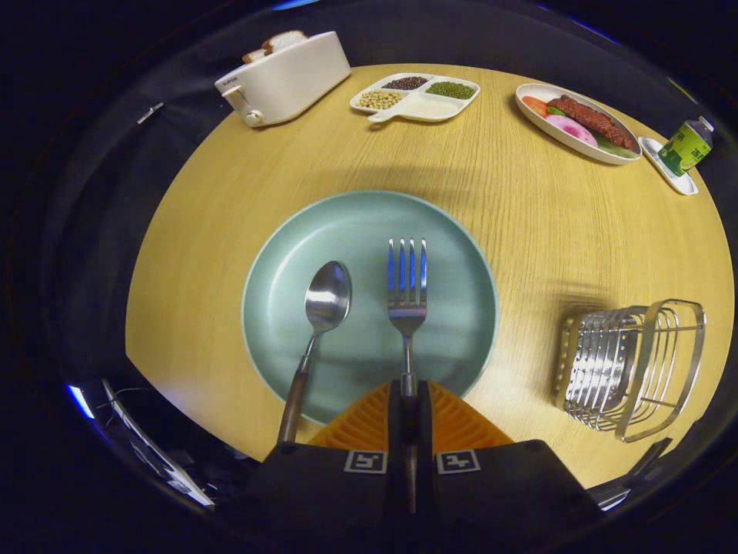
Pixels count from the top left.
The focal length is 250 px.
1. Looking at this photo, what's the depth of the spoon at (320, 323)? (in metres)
Maybe 0.201 metres.
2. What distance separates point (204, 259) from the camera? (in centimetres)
27.2 centimetres from the camera.
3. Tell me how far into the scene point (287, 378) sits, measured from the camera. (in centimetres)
About 19.2 centimetres from the camera.
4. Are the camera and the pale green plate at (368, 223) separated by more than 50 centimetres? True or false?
false
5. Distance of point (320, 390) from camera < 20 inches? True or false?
true
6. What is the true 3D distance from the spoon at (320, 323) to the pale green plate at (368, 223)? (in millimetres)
It comes to 104 millimetres.
